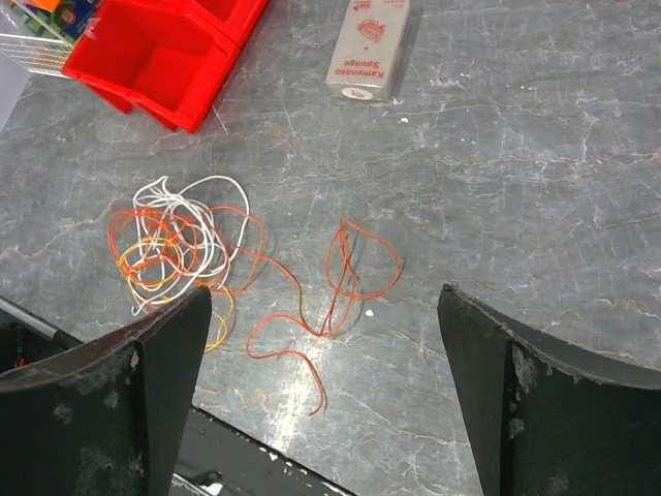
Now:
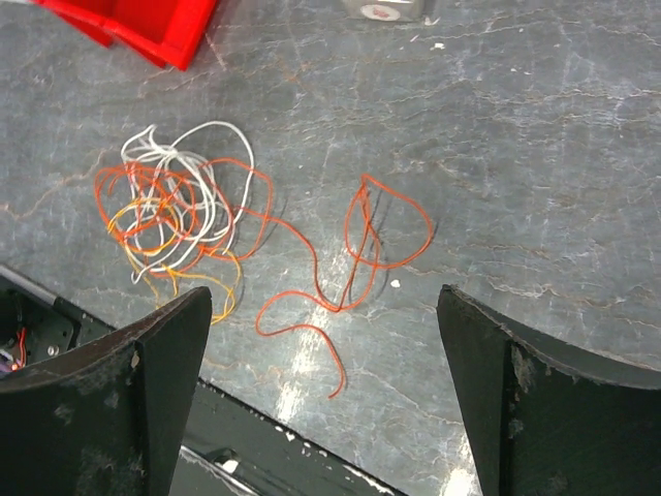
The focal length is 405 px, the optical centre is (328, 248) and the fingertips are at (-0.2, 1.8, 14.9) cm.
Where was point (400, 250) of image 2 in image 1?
[373, 284]
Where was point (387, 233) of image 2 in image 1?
[362, 270]
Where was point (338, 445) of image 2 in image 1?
[317, 463]
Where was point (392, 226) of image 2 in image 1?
[367, 264]
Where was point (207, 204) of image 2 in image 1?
[206, 244]
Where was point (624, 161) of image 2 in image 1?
[550, 211]
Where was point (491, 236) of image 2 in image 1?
[449, 271]
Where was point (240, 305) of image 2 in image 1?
[231, 334]
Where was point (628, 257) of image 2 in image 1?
[559, 288]
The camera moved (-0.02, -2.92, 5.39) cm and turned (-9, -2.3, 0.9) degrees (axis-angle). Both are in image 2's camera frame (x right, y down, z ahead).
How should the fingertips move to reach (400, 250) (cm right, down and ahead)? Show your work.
Match in image 1: (373, 284)
Lens distortion: small
Without the rotation = (373, 284) rotated by (9, 2.3, -0.9) degrees = (390, 219)
Parallax in y = 219 - 250 = -31 px
Pixels from centre = 219 - 248 = -29 px
Depth = (focal length * move down - pixels from centre * move ahead) / parallax = (405 * (-2.92) - (-29) * 5.39) / (-31) = (-1182.6 - (-156.31)) / (-31) = -1026.29 / (-31) = 33.1 cm
Right of the camera = (x - centre x) * depth / focal length = (400 - 328) * 33.1 / 405 = 5.9 cm
Down from the camera = (y - centre y) * depth / focal length = (250 - 248) * 33.1 / 405 = 0.2 cm
Offset = (right, down, depth) - fingertips = (5.9, 0.2, 33.1) - (-0.2, 1.8, 14.9) = (6.1, -1.6, 18.2) cm
Between the fingers? no
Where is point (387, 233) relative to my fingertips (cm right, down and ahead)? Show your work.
Match in image 1: (362, 270)
Lens distortion: small
Without the rotation = (362, 270) rotated by (9, 2.3, -0.9) degrees = (378, 205)
Parallax in y = 205 - 233 = -28 px
Pixels from centre = 205 - 248 = -43 px
Depth = (focal length * move down - pixels from centre * move ahead) / parallax = (405 * (-2.92) - (-43) * 5.39) / (-28) = (-1182.6 - (-231.77)) / (-28) = -950.83 / (-28) = 34.0 cm
Right of the camera = (x - centre x) * depth / focal length = (387 - 328) * 34.0 / 405 = 5.0 cm
Down from the camera = (y - centre y) * depth / focal length = (233 - 248) * 34.0 / 405 = -1.3 cm
Offset = (right, down, depth) - fingertips = (5.0, -1.3, 34.0) - (-0.2, 1.8, 14.9) = (5.2, -3.1, 19.1) cm
Between the fingers? no
